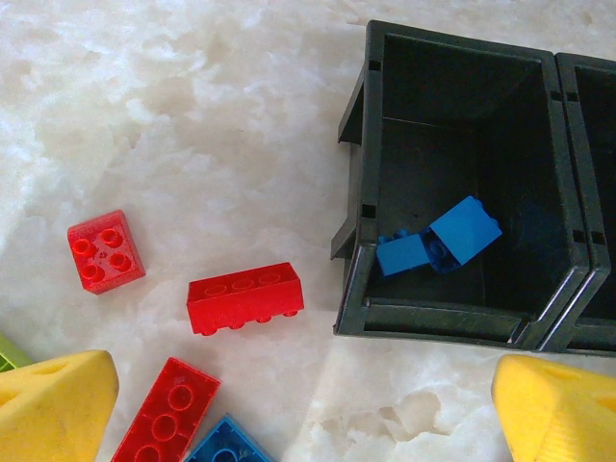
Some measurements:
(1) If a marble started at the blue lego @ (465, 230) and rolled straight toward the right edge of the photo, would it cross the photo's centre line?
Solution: no
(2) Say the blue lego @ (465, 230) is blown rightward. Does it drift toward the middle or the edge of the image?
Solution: the edge
